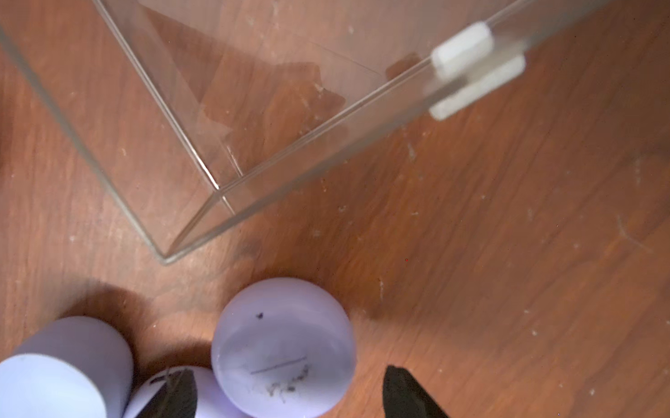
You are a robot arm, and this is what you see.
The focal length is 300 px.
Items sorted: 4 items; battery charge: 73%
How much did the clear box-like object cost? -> The photo can't show what it cost, so I can't tell.
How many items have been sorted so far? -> 4 items
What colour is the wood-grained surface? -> Reddish brown
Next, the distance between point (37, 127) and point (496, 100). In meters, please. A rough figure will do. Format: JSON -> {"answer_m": 0.14}
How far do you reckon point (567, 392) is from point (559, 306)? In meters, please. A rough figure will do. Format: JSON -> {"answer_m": 0.04}
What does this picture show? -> A wrist-camera view of a wooden surface with a clear box-like object and several rounded lavender objects, with dark gripper tips at the bottom edge.
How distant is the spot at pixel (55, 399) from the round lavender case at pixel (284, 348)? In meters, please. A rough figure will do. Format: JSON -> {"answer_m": 0.08}
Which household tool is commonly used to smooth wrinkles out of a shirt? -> A clothes iron
